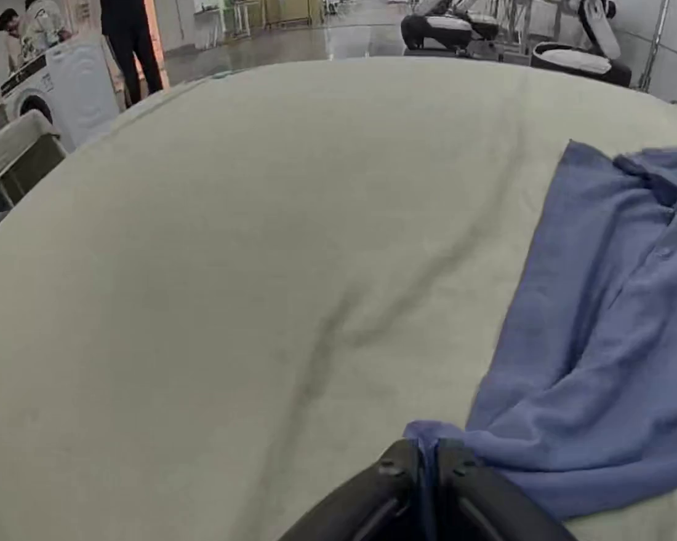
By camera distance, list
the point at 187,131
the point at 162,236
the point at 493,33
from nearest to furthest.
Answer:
the point at 162,236
the point at 187,131
the point at 493,33

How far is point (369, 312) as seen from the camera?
0.20 metres

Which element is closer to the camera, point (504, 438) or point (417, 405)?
point (504, 438)

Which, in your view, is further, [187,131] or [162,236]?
[187,131]

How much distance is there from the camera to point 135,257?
288 millimetres

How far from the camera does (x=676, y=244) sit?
0.19m

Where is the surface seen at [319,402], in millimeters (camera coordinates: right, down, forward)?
(-12, 65, 169)

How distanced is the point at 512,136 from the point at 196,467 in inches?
17.47

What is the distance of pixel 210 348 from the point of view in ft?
0.67

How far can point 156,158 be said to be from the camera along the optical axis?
1.512 ft

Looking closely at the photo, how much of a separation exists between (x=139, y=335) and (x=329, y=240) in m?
0.15

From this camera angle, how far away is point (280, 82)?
67.1 centimetres

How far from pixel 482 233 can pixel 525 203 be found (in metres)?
0.06

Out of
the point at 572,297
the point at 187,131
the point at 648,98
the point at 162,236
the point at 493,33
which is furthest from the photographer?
the point at 493,33

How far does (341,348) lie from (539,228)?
6.96 inches

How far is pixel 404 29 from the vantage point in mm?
2971

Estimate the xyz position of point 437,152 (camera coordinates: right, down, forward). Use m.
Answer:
(0.100, -0.128, 0.349)

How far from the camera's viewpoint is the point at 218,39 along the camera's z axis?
220.87 inches

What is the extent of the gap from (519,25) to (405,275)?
4485 mm

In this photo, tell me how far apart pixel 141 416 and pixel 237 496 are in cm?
7.9

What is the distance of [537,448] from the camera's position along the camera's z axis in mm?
122

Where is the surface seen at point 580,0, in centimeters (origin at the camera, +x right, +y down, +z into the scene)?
(144.4, -188.3, 148.5)
